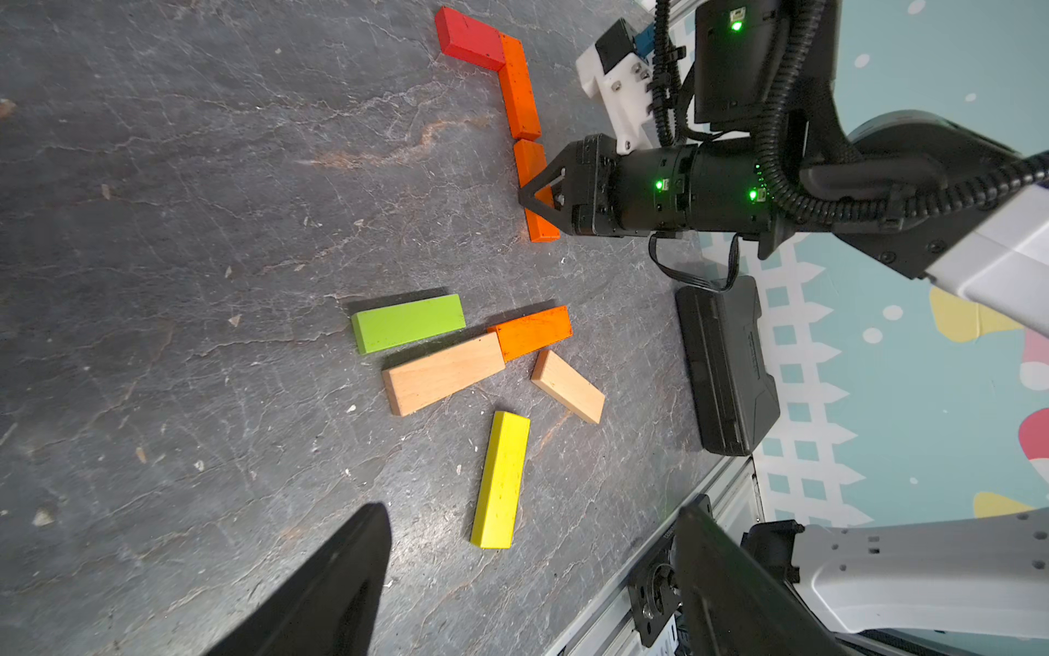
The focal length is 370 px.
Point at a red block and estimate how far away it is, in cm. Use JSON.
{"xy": [471, 42], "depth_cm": 31.5}
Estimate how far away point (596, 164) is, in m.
0.273
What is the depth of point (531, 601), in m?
0.294
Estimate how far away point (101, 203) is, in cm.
16.5
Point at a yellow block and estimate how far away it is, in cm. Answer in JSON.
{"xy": [504, 463], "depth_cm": 27.9}
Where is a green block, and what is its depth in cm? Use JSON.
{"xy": [391, 326], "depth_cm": 23.6}
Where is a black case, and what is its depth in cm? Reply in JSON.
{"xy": [734, 386], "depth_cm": 49.6}
